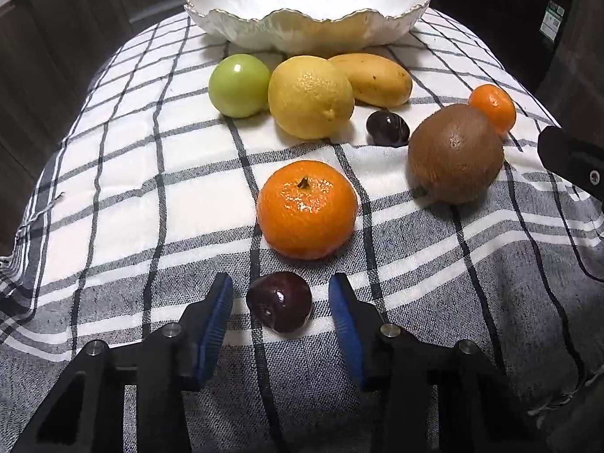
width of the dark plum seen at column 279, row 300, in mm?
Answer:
27 millimetres
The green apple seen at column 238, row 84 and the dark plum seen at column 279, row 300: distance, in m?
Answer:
0.139 metres
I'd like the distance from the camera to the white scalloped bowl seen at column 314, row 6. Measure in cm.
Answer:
30.6 centimetres
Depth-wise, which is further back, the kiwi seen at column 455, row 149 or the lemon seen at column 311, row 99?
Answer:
the lemon
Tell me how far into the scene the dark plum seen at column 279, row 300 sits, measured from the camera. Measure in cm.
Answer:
10.5 centimetres
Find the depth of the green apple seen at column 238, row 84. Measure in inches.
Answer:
6.6 inches
